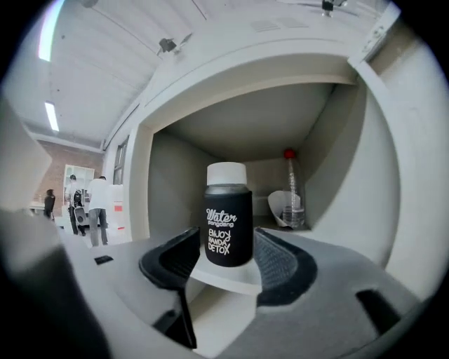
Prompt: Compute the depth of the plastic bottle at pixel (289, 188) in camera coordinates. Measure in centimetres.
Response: About 31.2 cm.

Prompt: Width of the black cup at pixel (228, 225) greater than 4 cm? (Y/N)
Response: Y.

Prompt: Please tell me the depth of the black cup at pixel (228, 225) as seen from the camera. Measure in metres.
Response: 0.135 m.

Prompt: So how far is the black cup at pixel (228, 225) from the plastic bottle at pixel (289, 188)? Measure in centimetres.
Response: roughly 26.8 cm

